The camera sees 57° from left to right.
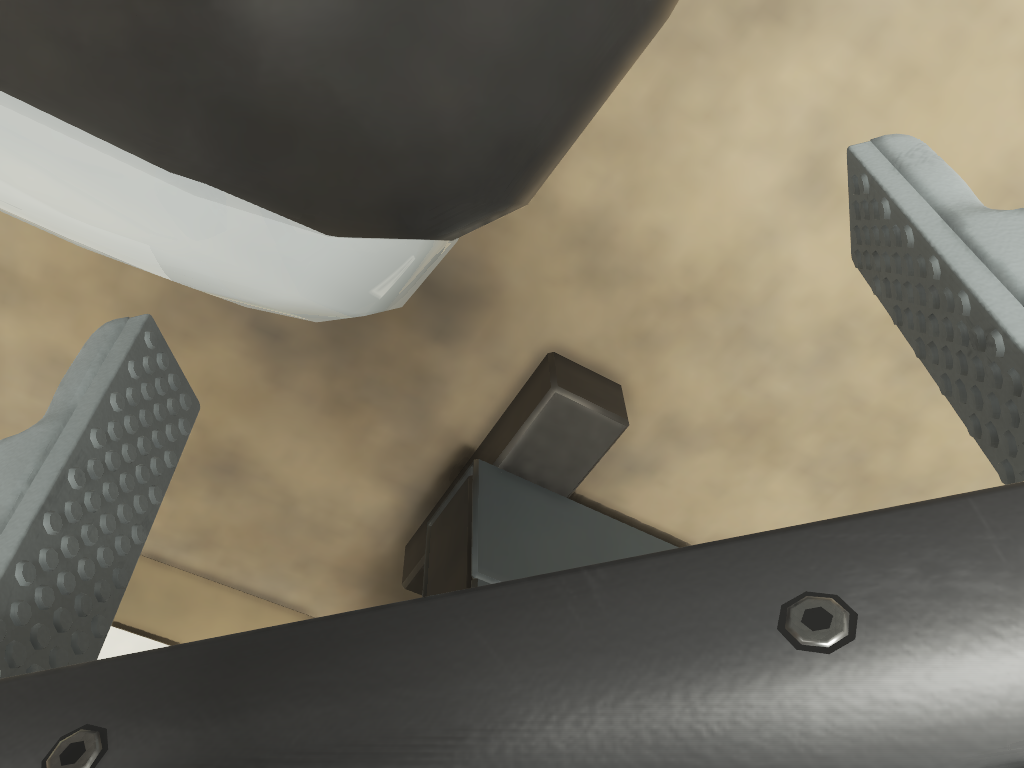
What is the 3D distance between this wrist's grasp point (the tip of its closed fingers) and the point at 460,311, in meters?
0.25

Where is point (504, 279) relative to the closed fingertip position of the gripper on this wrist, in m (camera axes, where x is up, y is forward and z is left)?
(0.028, 0.243, 0.001)

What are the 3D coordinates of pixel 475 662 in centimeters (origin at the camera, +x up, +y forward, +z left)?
(-1.8, 6.3, 0.2)

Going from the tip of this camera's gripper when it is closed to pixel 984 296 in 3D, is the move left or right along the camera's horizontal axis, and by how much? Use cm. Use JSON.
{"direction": "right", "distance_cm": 5.3}

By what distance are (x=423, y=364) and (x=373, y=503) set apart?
8.7 cm

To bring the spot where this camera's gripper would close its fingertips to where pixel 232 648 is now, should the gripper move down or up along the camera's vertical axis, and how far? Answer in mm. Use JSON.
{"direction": "down", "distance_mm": 35}

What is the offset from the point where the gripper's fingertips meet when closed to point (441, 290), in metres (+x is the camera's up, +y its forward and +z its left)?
(0.024, 0.246, 0.028)

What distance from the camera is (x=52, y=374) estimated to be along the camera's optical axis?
0.42 metres

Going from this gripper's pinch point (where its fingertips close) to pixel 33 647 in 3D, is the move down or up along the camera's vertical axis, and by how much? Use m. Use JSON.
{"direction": "down", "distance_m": 0.046}

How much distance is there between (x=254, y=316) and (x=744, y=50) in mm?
224

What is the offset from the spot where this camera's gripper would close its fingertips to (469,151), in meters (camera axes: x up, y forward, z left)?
(0.024, 0.008, 0.005)

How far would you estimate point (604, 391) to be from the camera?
412 millimetres

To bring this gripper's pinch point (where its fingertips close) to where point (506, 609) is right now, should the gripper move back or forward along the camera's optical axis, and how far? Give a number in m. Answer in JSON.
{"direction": "back", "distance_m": 0.086}

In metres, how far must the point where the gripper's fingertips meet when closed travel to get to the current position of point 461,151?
0.03

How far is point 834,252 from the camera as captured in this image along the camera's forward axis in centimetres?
39.2

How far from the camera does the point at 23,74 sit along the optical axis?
14.6 centimetres

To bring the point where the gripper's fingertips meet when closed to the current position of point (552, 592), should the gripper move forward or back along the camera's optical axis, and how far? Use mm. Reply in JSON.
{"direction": "back", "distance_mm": 86}

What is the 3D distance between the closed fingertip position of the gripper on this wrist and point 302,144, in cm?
3.9

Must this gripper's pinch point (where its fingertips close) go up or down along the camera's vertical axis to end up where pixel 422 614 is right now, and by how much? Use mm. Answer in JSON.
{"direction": "down", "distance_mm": 32}
